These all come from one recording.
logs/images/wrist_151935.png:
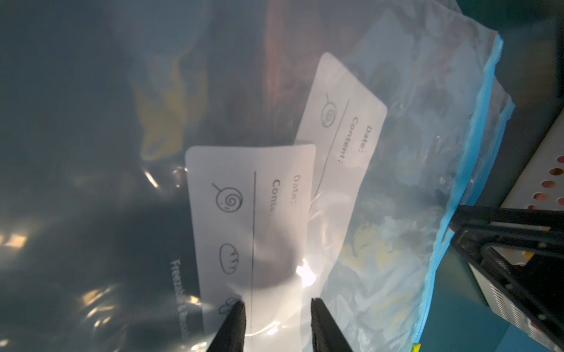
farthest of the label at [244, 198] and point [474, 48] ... point [474, 48]
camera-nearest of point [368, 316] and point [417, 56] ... point [417, 56]
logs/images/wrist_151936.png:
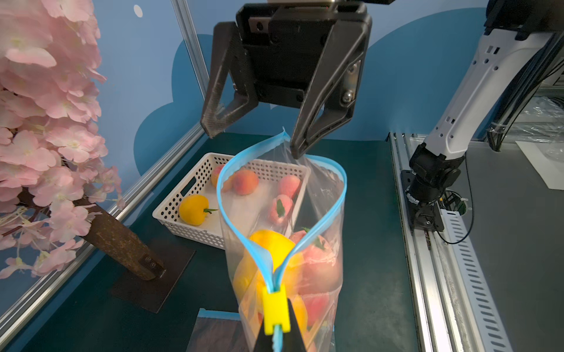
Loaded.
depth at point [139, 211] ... 0.558m
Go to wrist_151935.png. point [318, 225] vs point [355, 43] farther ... point [318, 225]
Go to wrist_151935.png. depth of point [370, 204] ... 0.112m
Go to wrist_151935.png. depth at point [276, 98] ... 0.071m
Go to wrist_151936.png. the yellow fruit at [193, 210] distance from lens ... 0.493m
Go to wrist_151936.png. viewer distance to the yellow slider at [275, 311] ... 0.080m
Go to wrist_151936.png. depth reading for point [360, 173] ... 0.599m
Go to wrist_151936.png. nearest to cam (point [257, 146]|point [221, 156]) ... point [257, 146]
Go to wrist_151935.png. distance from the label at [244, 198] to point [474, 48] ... 0.148m
